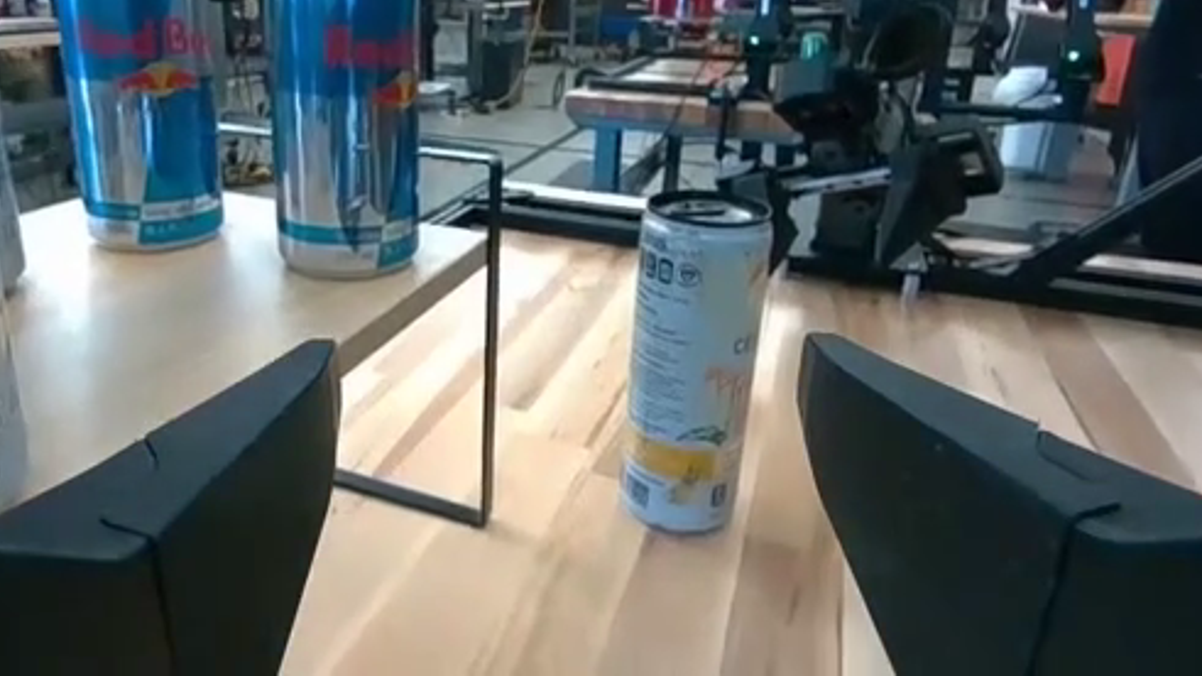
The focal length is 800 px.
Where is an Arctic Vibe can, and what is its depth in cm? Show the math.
Location: (703, 258)
Edges: (633, 356), (753, 366)
Size in the image = √((753 − 633)² + (366 − 356)²) = 120 px
Physical size ≈ 5.3 cm
Depth = focal length × physical size / size in the image = 800 × 5.3 / 120 = 35.3 cm
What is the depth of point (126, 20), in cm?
28.3
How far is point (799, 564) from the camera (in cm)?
36.3
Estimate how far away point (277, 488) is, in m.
0.083
